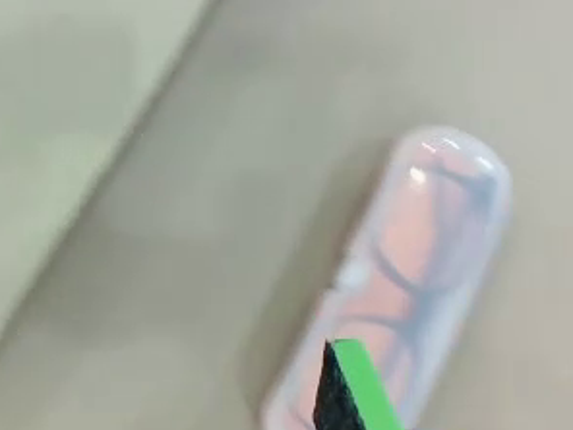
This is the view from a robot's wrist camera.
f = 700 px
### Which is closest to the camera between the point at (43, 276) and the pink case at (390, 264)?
the point at (43, 276)

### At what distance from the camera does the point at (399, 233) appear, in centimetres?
about 31.6 cm

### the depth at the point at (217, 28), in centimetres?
about 28.3 cm

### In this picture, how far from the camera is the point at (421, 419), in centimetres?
about 32.1 cm

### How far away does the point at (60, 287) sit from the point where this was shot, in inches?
about 10.0 in

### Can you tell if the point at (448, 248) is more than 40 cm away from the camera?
no

